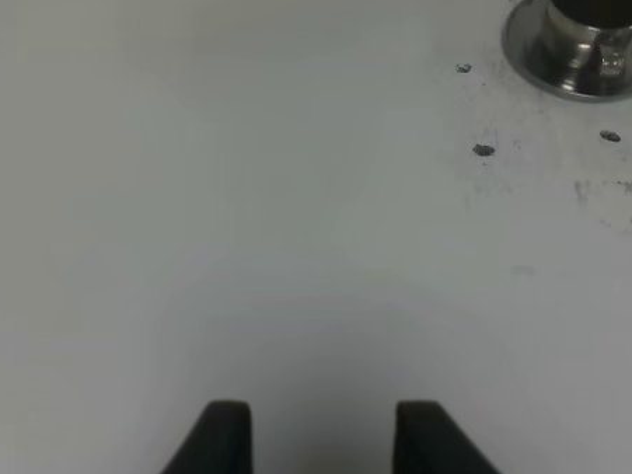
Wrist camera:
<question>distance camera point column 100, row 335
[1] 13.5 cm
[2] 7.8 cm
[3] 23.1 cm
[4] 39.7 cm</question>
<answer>4</answer>
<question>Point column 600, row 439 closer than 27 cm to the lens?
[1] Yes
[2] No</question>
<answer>2</answer>
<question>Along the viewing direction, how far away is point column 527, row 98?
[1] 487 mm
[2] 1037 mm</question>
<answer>1</answer>
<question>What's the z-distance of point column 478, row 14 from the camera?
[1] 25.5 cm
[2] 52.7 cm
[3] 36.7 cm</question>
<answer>2</answer>
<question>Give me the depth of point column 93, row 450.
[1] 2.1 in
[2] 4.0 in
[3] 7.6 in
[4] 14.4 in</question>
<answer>4</answer>
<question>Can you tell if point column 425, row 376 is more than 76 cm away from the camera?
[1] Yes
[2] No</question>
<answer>2</answer>
